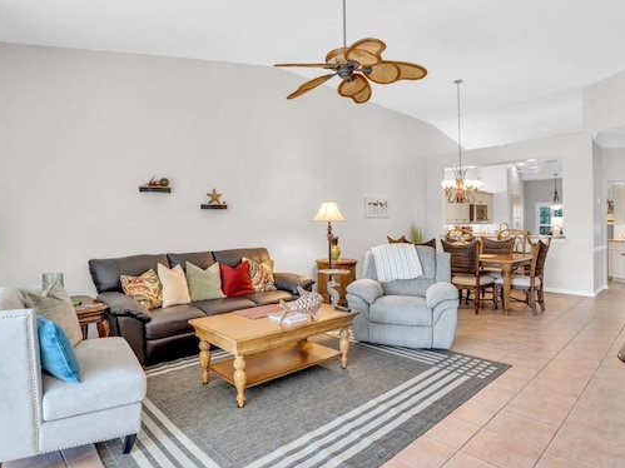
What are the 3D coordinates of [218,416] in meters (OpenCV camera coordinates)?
(-0.62, 1.19, 2.58)

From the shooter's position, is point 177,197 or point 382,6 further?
point 177,197

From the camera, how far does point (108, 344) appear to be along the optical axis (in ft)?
8.50

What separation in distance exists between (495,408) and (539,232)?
1247 cm

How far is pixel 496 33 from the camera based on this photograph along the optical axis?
435 centimetres

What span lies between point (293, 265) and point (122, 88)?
10.4 feet

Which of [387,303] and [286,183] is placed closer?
[387,303]

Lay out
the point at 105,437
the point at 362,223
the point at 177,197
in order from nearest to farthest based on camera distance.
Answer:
the point at 105,437 → the point at 177,197 → the point at 362,223

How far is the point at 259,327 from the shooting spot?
2.96m

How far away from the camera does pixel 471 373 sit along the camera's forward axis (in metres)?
3.34

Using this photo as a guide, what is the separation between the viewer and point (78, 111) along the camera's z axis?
3814 millimetres

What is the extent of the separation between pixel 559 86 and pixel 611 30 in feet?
5.65

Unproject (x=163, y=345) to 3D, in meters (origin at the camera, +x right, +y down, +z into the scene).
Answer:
(-1.33, 0.99, 3.46)

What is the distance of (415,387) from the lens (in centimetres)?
305

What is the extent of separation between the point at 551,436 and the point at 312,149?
452 cm

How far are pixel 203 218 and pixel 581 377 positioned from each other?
3957 mm

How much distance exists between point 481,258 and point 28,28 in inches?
222

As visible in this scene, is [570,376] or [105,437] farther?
[570,376]

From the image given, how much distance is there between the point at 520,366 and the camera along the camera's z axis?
352 centimetres

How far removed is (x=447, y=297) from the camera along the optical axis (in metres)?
3.76

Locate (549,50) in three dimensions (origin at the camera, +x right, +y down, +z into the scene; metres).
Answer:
(2.78, -2.17, 4.84)

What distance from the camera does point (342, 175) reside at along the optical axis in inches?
253

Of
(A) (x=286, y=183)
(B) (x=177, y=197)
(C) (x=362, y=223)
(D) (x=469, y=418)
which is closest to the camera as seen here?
(D) (x=469, y=418)
